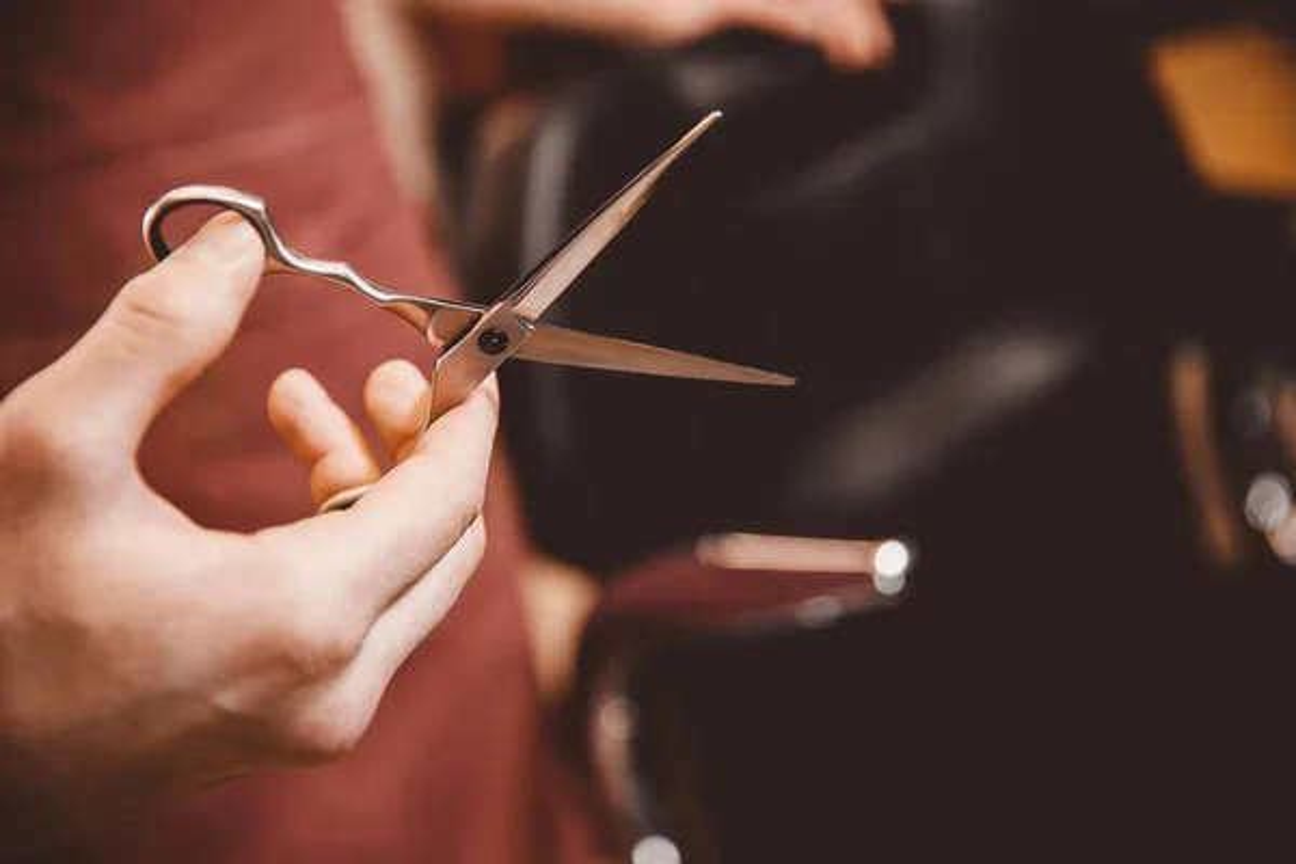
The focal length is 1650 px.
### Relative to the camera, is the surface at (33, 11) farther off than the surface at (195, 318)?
yes

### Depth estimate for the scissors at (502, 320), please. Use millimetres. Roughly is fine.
389 mm

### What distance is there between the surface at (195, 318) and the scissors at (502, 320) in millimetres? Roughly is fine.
76 mm

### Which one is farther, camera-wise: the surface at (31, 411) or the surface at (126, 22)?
the surface at (126, 22)

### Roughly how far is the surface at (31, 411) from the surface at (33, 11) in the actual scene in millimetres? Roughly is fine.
204 mm

